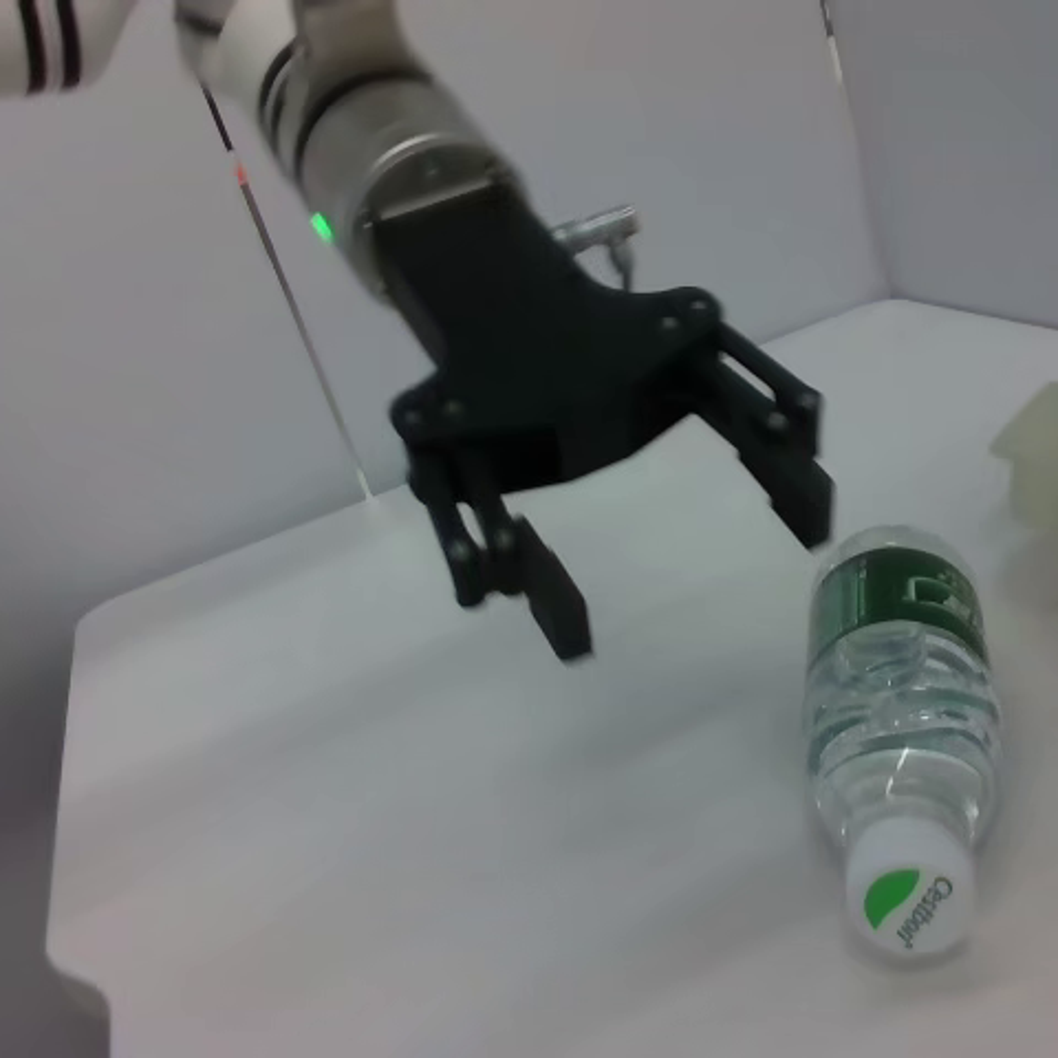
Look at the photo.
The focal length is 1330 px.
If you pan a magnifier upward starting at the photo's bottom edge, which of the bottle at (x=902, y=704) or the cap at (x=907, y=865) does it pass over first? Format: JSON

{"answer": "the cap"}

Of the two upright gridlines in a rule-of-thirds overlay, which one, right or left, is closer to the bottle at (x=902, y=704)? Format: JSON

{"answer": "right"}

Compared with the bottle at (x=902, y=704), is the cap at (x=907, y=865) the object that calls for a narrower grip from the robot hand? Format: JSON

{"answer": "yes"}

